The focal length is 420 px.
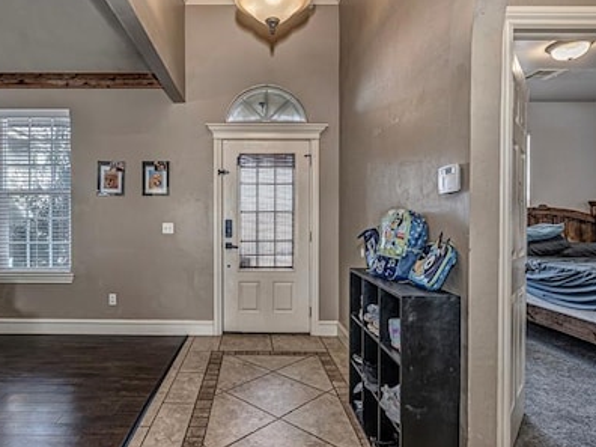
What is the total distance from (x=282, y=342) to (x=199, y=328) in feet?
2.93

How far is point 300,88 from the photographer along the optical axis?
4469 mm

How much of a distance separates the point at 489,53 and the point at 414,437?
166cm

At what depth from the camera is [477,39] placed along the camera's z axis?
74.6 inches

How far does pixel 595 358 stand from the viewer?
4054mm

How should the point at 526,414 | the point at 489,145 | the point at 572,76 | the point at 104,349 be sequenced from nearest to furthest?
the point at 489,145 < the point at 526,414 < the point at 104,349 < the point at 572,76

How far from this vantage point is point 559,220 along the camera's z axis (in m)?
6.95

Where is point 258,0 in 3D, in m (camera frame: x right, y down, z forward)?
(-0.27, -1.41, 2.70)

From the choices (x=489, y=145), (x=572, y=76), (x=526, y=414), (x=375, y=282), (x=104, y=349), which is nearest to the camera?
(x=489, y=145)

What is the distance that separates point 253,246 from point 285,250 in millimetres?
336

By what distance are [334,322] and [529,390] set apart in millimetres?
1755

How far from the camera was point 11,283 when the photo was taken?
164 inches

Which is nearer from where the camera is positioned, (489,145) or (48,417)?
(489,145)

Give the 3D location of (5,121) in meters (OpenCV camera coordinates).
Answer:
(-3.18, -1.11, 4.22)

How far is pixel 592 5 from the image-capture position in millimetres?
2078

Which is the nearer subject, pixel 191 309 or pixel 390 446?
pixel 390 446

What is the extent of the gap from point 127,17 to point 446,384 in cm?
253

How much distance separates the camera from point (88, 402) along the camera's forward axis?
8.80 feet

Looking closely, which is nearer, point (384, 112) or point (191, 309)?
point (384, 112)

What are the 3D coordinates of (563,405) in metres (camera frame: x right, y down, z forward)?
(1.73, 1.21, 3.05)

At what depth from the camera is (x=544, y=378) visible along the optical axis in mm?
3549

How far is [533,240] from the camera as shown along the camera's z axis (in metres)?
5.81

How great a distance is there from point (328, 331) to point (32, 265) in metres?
3.27
